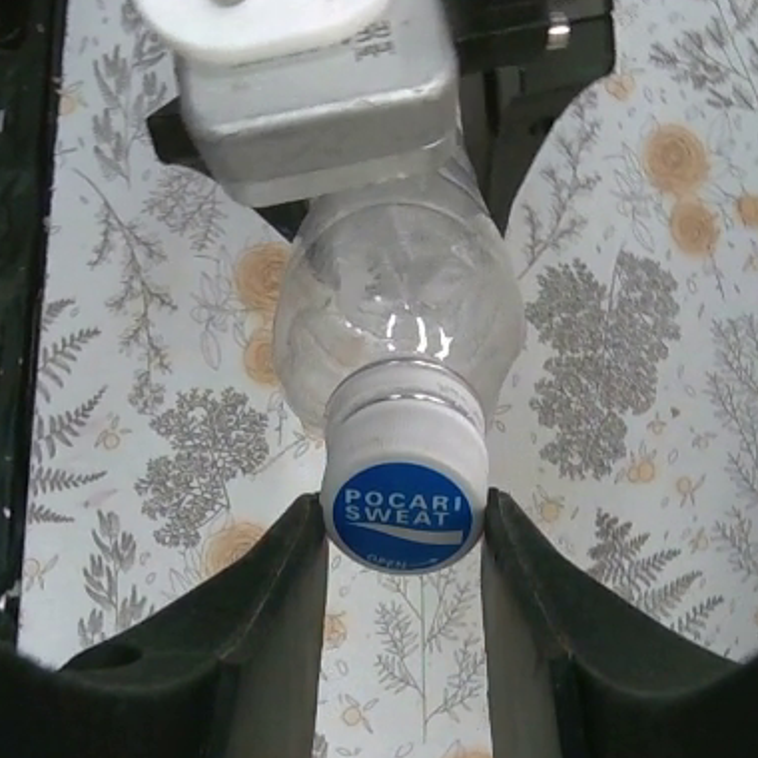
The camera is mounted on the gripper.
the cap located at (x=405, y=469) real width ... 2.8 cm
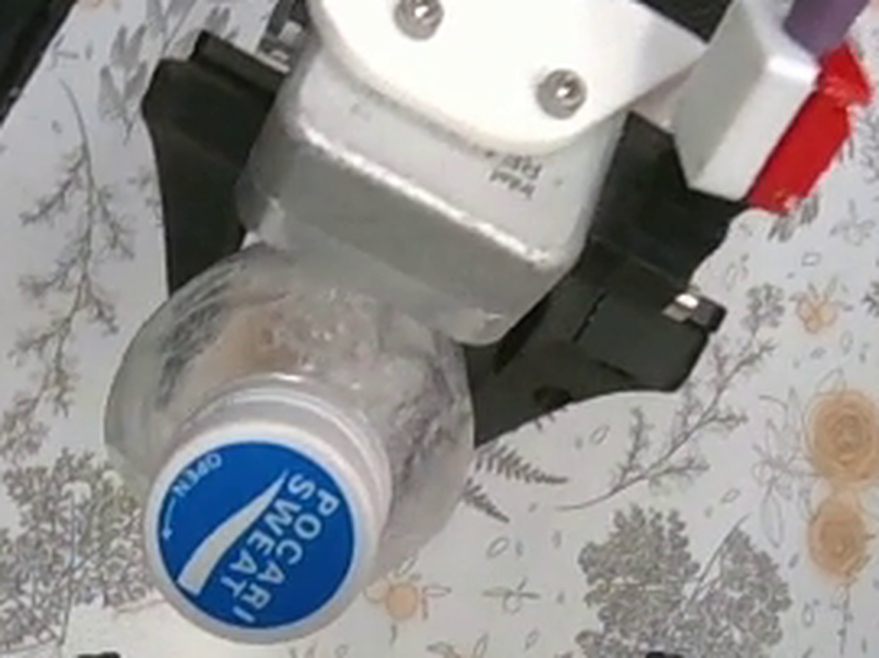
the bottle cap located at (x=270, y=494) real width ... 2.8 cm
